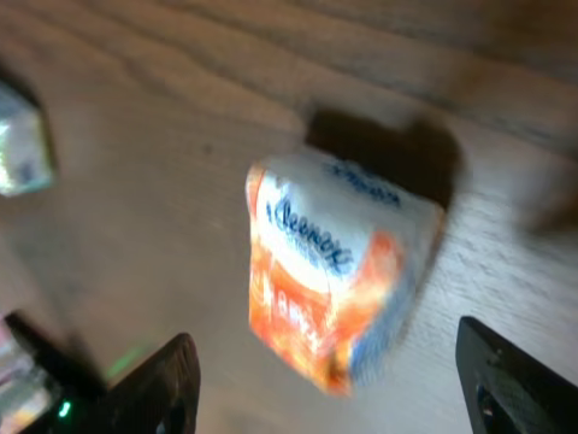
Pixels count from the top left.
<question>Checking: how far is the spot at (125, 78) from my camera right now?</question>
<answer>around 176 mm</answer>
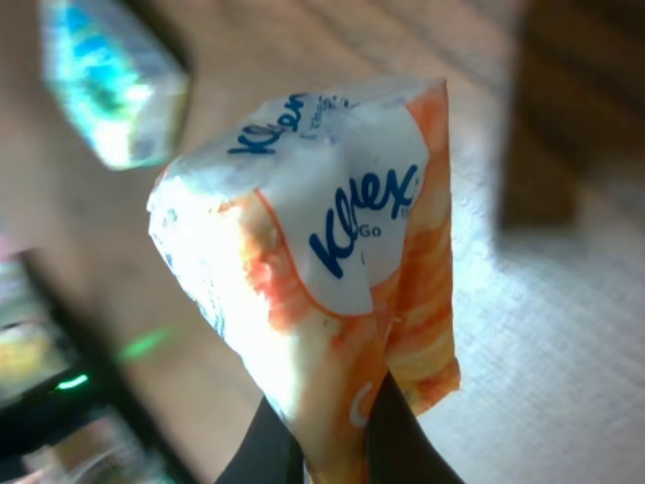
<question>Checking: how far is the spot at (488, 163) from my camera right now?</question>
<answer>around 118 mm</answer>
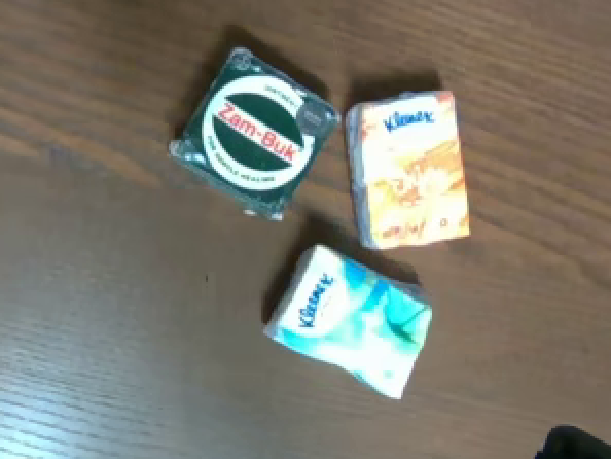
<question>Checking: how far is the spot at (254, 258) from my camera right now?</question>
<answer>around 349 mm</answer>
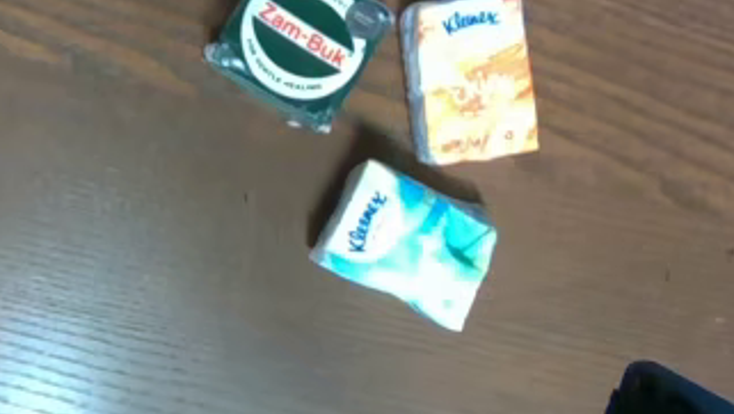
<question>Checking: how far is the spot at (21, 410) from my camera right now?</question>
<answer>around 321 mm</answer>
